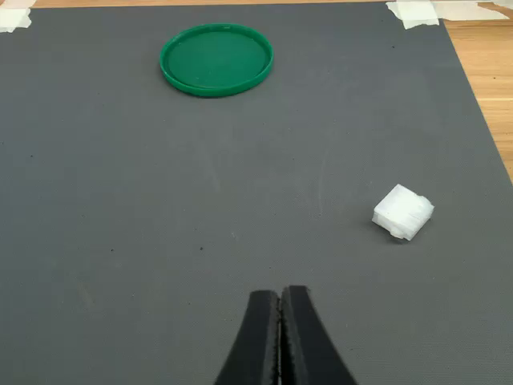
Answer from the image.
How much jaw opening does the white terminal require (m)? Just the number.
0.027
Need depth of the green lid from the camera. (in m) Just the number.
0.387
